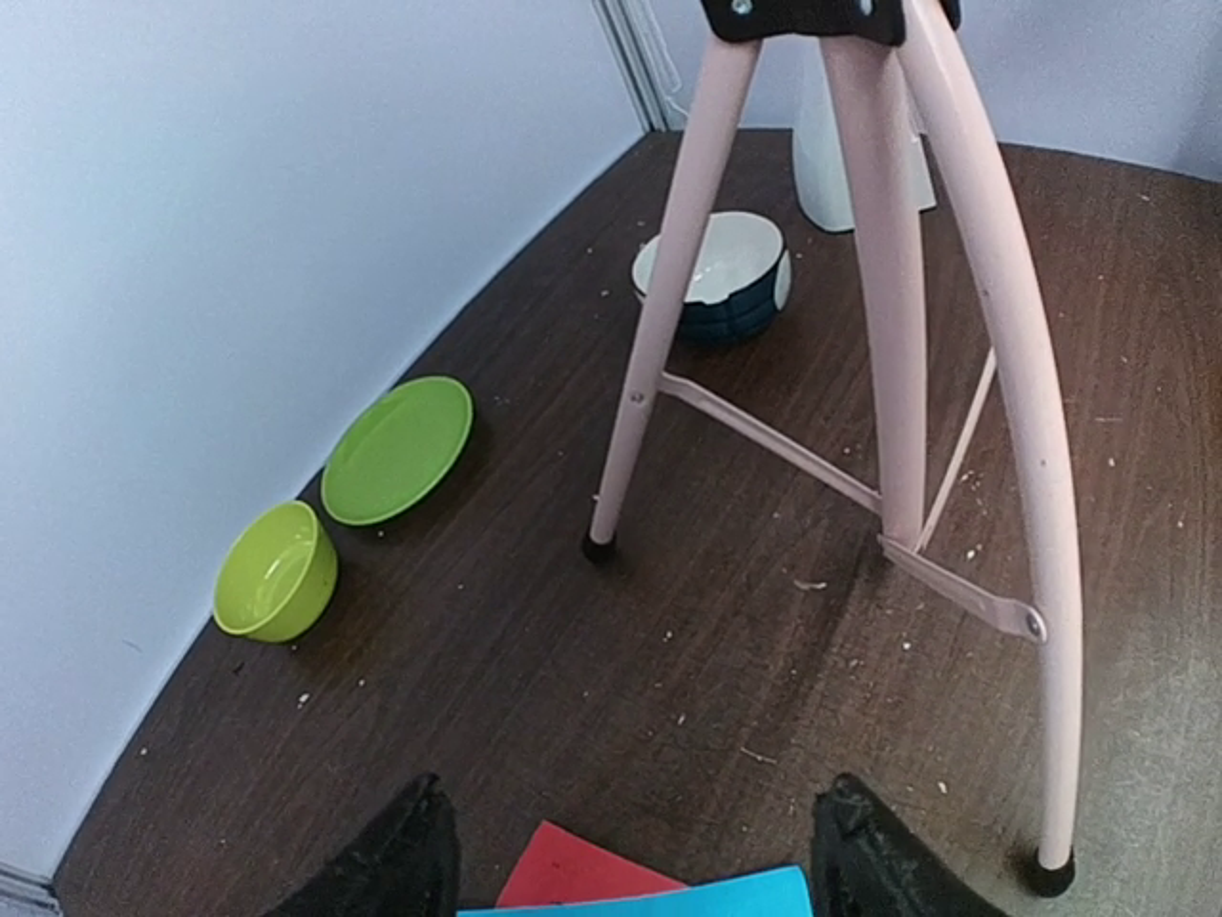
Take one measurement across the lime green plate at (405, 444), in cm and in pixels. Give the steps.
Physical size ≈ 15.0 cm
Edges: (332, 516), (462, 386)
Apparent size = √((462 − 332)² + (516 − 386)²) = 184 px
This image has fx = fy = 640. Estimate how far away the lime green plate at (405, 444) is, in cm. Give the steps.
Depth = focal length × physical size ÷ apparent size = 640 × 15.0 ÷ 184 = 52.2 cm
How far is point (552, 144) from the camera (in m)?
0.689
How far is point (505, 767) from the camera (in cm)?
32.1
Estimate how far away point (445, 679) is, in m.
0.368
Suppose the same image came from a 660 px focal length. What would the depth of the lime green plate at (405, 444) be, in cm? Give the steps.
Depth = focal length × physical size ÷ apparent size = 660 × 15.0 ÷ 184 = 53.8 cm
